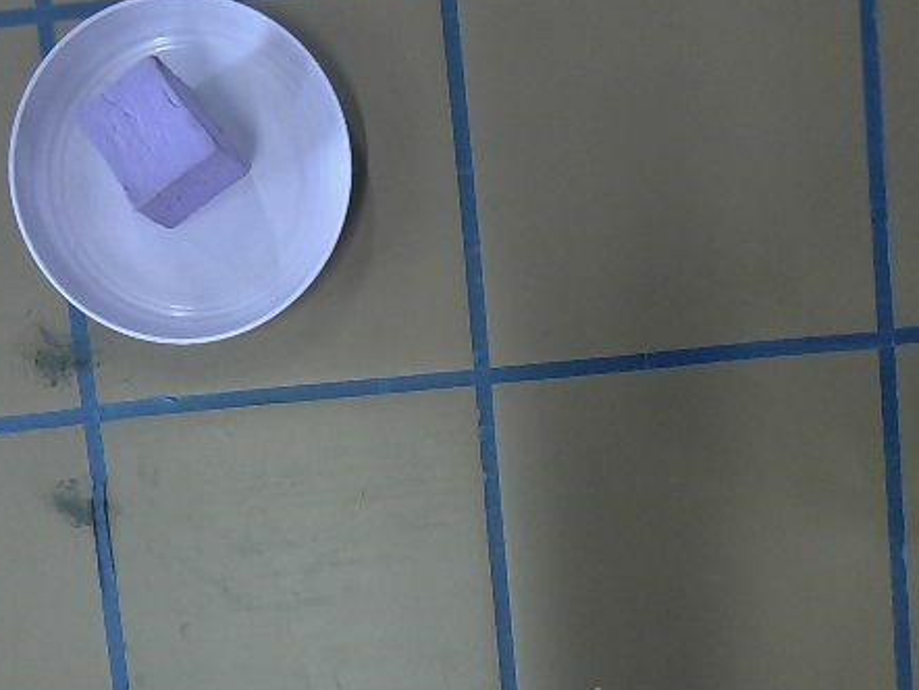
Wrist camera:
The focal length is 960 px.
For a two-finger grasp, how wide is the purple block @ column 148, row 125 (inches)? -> roughly 3.1 inches
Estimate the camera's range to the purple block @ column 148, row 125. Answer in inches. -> roughly 20.2 inches
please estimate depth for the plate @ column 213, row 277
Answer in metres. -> roughly 0.577 metres
